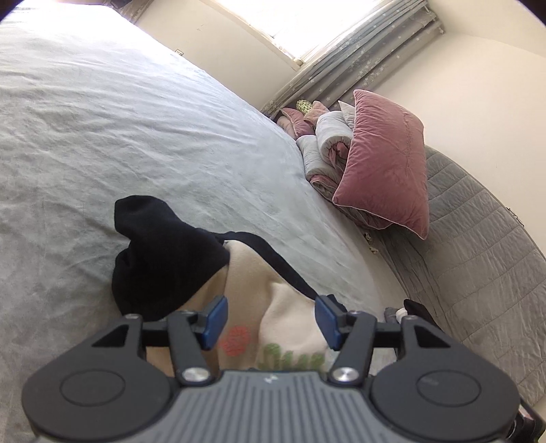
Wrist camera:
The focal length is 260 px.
farther of the spot at pixel (134, 285) and the spot at pixel (157, 195):
the spot at pixel (157, 195)
the spot at pixel (83, 215) to the spot at pixel (405, 152) straight line:
103 centimeters
point-to-point distance the spot at pixel (293, 402)–the spot at pixel (134, 285):
17 centimeters
distance from camera to the spot at pixel (293, 402):
5 centimeters
camera depth of the spot at pixel (109, 108):
34 centimeters
depth of the spot at pixel (290, 55):
198 centimeters
the spot at pixel (405, 152) distance from viewpoint:
87 centimeters
